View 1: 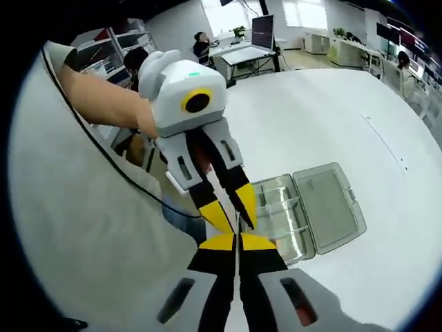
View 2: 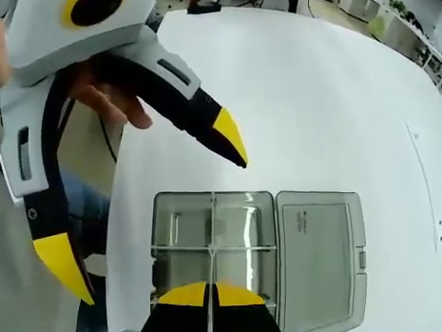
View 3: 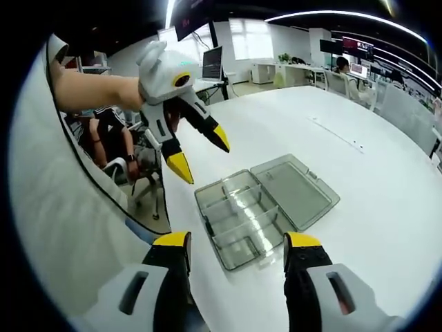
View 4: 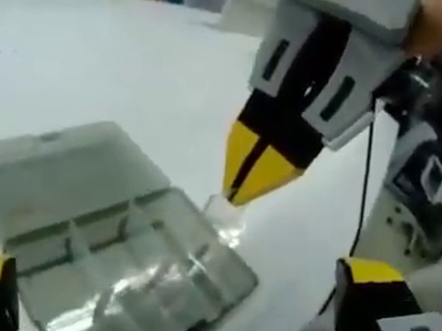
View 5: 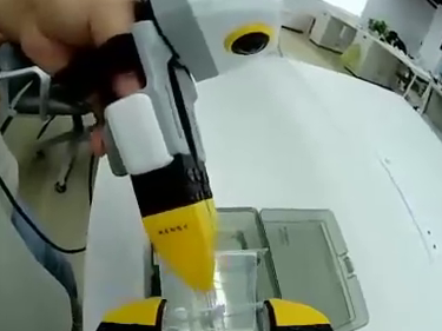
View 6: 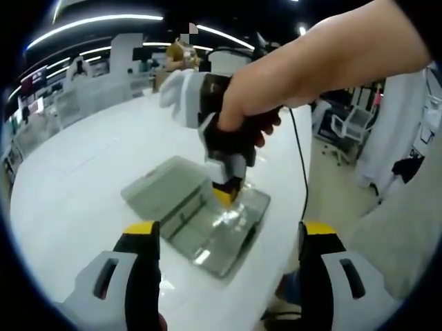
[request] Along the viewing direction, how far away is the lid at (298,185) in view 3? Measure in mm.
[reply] Roughly 282 mm from the viewpoint.
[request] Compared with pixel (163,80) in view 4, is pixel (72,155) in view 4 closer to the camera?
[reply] yes
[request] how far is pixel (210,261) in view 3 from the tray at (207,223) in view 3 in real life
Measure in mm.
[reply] The distance is about 70 mm.
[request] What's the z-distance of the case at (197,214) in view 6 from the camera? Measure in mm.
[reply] Its depth is about 254 mm.
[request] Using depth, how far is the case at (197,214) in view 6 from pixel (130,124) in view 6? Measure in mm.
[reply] Estimated: 526 mm.
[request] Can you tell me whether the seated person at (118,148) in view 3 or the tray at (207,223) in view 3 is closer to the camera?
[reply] The tray is nearer.
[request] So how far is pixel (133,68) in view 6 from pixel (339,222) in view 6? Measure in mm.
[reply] Straight line: 5002 mm.
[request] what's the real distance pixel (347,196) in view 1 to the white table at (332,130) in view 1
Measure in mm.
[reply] They're about 216 mm apart.
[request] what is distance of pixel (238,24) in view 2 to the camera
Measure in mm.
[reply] I'd say 441 mm.
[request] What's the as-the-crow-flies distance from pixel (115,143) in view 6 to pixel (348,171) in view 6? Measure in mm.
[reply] Around 2727 mm.
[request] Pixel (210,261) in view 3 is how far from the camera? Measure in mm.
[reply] About 211 mm.
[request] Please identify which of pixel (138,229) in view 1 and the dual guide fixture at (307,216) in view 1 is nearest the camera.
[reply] Going with pixel (138,229) in view 1.
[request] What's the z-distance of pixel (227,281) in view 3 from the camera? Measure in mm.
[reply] 181 mm or so.
